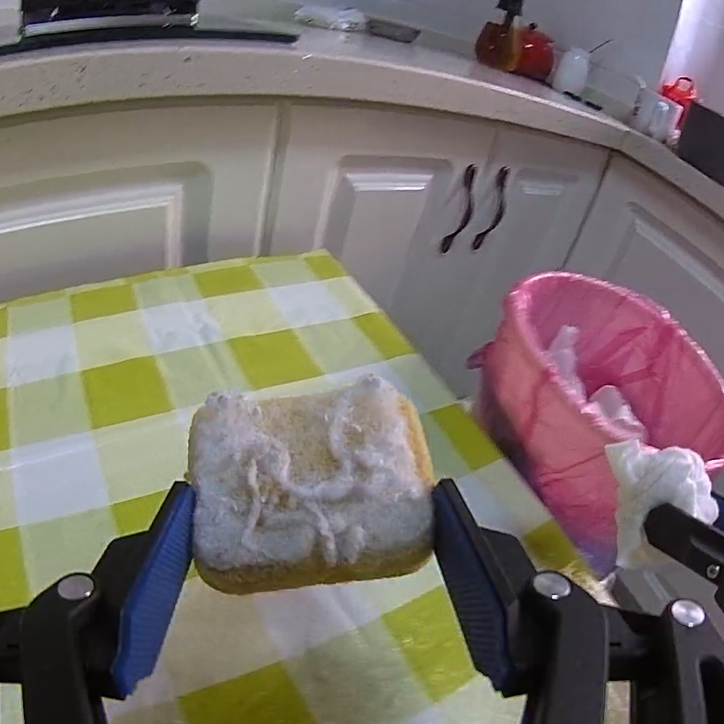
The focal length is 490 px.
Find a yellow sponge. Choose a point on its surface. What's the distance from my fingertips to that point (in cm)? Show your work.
Where the fingertips would meet: pixel (313, 499), depth: about 13.1 cm
Yellow sponge: pixel (309, 484), depth: about 11.7 cm
Forward = object depth - fingertip depth = 11.7 - 13.1 = -1.4 cm
Right of the fingertips: about -0.1 cm
Down from the fingertips: about -0.7 cm
Total distance = sqrt(forward^2 + right^2 + down^2) = sqrt((-1.4)^2 + (-0.1)^2 + (-0.7)^2) = 1.6 cm
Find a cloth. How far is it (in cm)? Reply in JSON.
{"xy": [659, 484], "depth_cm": 15.6}
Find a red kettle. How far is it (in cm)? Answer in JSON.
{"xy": [532, 47], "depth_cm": 81.1}
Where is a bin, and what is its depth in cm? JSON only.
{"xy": [596, 421], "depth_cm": 27.1}
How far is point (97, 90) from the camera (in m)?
0.288
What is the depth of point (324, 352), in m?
0.386
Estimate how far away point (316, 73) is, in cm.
35.8
